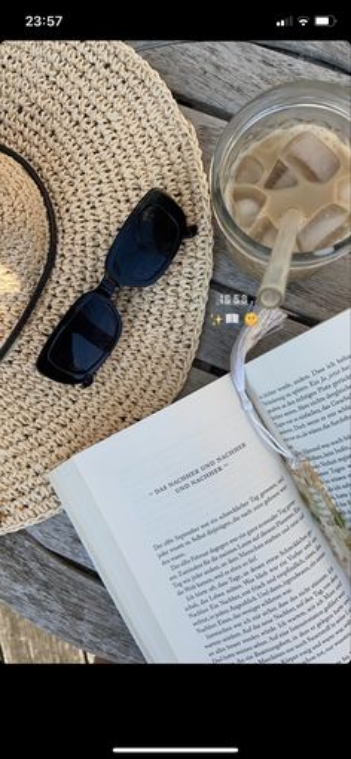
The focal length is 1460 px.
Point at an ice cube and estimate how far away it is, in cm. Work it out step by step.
Location: (311, 158)
Edges: (289, 143), (335, 173)
Size in pixels = √((335 - 289)² + (173 - 143)²) = 55 px
Physical size ≈ 3.4 cm
Distance = focal length · physical size / size in pixels = 1460 · 3.4 / 55 = 90.3 cm
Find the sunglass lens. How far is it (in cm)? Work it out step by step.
Location: (82, 338)
Edges: (52, 377), (110, 302)
Size in pixels = √((110 - 52)² + (377 - 302)²) = 95 px
Physical size ≈ 6.1 cm
Distance = focal length · physical size / size in pixels = 1460 · 6.1 / 95 = 93.7 cm
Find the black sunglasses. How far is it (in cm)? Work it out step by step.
Location: (121, 270)
Edges: (55, 380), (174, 201)
Size in pixels = √((174 - 55)² + (380 - 201)²) = 215 px
Physical size ≈ 13.8 cm
Distance = focal length · physical size / size in pixels = 1460 · 13.8 / 215 = 93.7 cm
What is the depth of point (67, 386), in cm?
95.9
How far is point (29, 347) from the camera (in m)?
0.95
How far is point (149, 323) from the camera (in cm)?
95.1
